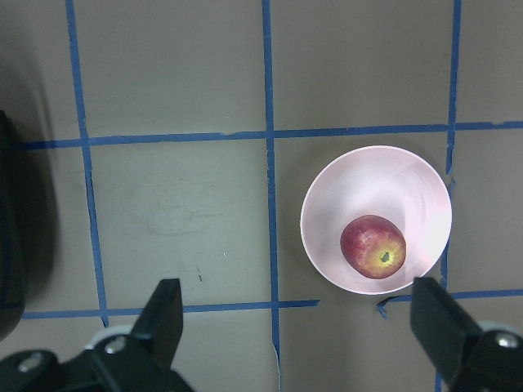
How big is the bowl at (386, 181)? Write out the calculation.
True span ≈ 19.7 cm
Edge pixels: (321, 274), (430, 165)
Apparent span = √((430 − 321)² + (274 − 165)²) = 154 px
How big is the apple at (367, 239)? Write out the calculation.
True span ≈ 7.8 cm
Edge pixels: (350, 223), (397, 269)
Apparent span = √((397 − 350)² + (269 − 223)²) = 66 px
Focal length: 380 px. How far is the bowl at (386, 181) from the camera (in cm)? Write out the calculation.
Distance = focal length × true span ÷ apparent span = 380 × 19.7 ÷ 154 = 48.6 cm
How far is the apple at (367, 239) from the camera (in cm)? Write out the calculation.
Distance = focal length × true span ÷ apparent span = 380 × 7.8 ÷ 66 = 44.9 cm
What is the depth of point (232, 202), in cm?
51.2
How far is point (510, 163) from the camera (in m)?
0.515
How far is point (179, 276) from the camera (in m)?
0.527
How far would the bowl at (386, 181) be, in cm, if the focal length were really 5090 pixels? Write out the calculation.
Distance = focal length × true span ÷ apparent span = 5090 × 19.7 ÷ 154 = 651.1 cm
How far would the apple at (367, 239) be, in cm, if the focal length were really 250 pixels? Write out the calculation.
Distance = focal length × true span ÷ apparent span = 250 × 7.8 ÷ 66 = 29.5 cm
